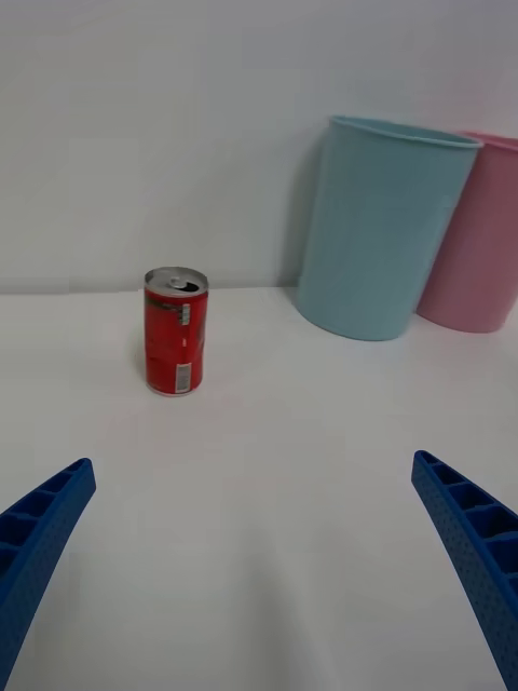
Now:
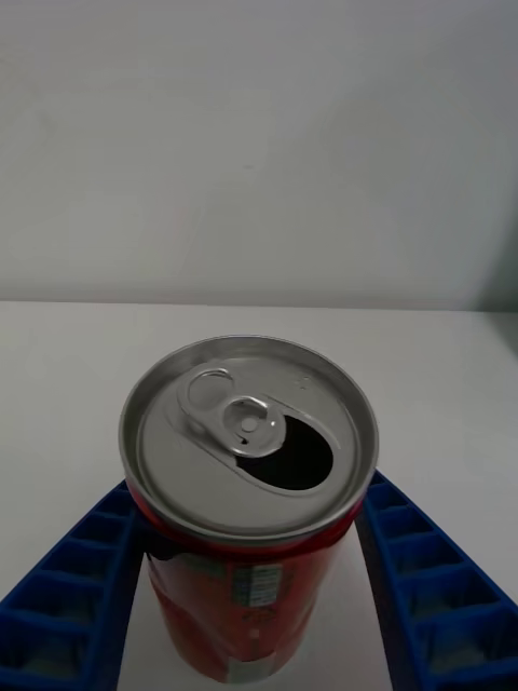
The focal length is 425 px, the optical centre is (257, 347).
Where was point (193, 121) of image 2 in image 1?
[132, 194]
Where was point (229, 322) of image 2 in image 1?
hidden
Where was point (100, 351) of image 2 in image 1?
[88, 311]
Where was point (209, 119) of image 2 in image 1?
[140, 193]
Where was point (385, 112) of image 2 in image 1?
[222, 189]
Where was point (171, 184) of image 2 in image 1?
[120, 224]
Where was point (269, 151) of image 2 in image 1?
[169, 207]
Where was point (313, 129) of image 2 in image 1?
[190, 196]
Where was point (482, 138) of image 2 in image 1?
[268, 199]
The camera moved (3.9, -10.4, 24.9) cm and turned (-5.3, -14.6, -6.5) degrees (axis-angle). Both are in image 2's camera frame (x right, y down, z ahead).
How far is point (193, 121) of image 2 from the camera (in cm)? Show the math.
Same point in image 1: (132, 194)
Lens distortion: small
Corrected for the turn = (132, 194) rotated by (5.3, 14.6, 6.5) degrees = (261, 147)
Shift in x = 261 - 193 = 68 px
Pixels from centre = 261 - 257 = 4 px
Depth = (focal length * move right - pixels from centre * move ahead) / shift = (425 * 3.9 - 4 * 24.9) / 68 = (1657.5 - 99.6) / 68 = 1557.9 / 68 = 22.9 cm
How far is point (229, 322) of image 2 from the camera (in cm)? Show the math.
Same point in image 1: hidden, so can't triangulate
Estimated depth ≈ 28.8 cm
